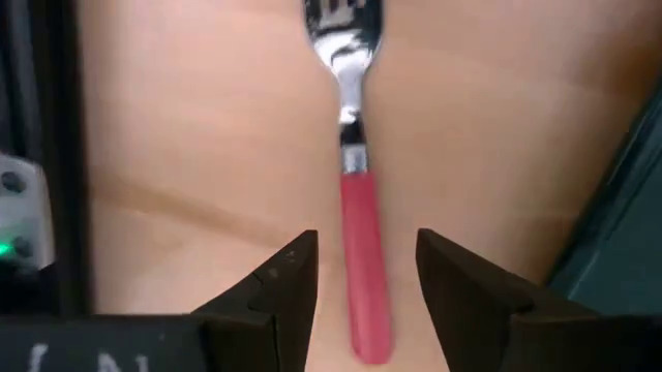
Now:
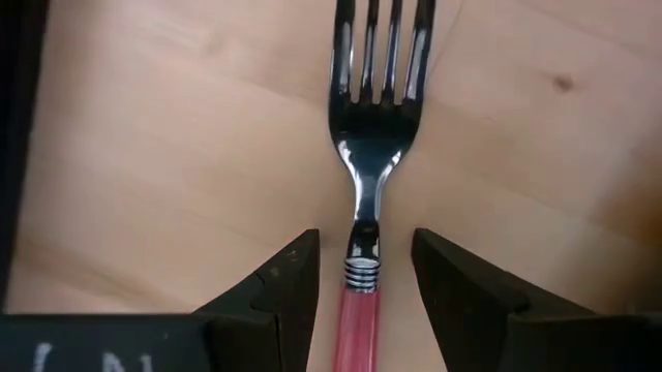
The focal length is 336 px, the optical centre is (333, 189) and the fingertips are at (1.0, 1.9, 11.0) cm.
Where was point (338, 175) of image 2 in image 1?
[323, 79]
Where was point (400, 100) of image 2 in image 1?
[363, 5]
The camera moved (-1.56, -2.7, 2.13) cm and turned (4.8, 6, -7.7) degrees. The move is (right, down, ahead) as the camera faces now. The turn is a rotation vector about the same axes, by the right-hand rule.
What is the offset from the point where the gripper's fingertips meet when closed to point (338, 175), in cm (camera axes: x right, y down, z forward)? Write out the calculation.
Match in image 1: (323, 79)
Lens distortion: small
Corrected for the turn = (323, 79) rotated by (-4.8, -6, 7.7) degrees = (301, 106)
Shift in y = 106 - 175 = -69 px
Pixels from centre = 106 - 189 = -83 px
Depth = (focal length * move down - pixels from centre * move ahead) / shift = (336 * (-2.7) - (-83) * 2.13) / (-69) = (-907.2 - (-176.79)) / (-69) = -730.41 / (-69) = 10.6 cm
Right of the camera = (x - centre x) * depth / focal length = (338 - 333) * 10.6 / 336 = 0.2 cm
Down from the camera = (y - centre y) * depth / focal length = (175 - 189) * 10.6 / 336 = -0.4 cm
Offset = (right, down, depth) - fingertips = (0.2, -0.4, 10.6) - (1.0, 1.9, 11.0) = (-0.8, -2.3, -0.4) cm
Would closing now pinch that exact spot? no
